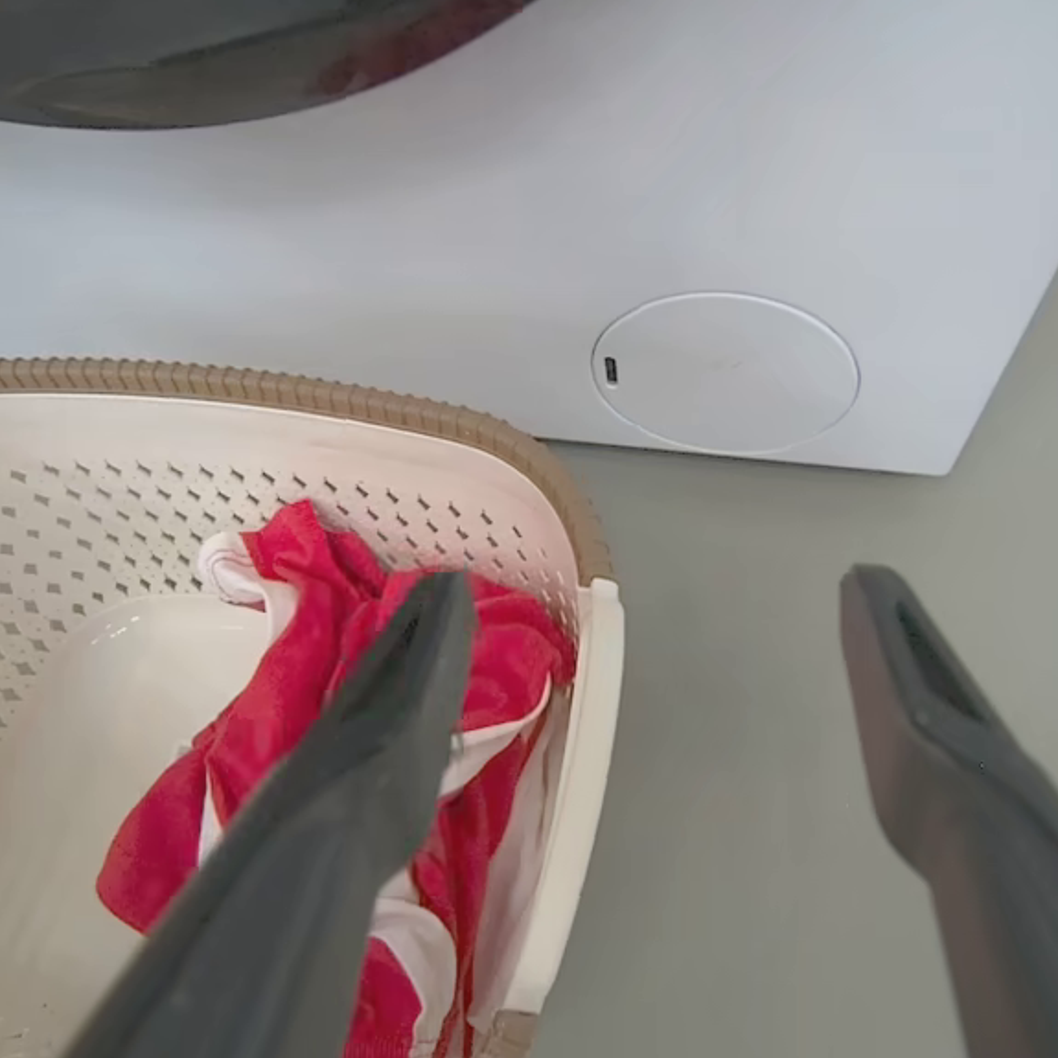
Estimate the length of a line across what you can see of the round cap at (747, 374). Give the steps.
Physical size ≈ 10.4 cm
Opposite edges: (591, 374), (858, 374)
Apparent size = 858 − 591 = 267 px
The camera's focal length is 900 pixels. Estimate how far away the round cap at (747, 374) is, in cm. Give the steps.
Distance = focal length × physical size / apparent size = 900 × 10.4 / 267 = 35.1 cm
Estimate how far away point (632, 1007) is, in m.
0.33
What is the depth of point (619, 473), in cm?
43.9
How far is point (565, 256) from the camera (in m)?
0.31
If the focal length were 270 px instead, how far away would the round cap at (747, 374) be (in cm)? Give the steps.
Distance = focal length × physical size / apparent size = 270 × 10.4 / 267 = 10.5 cm
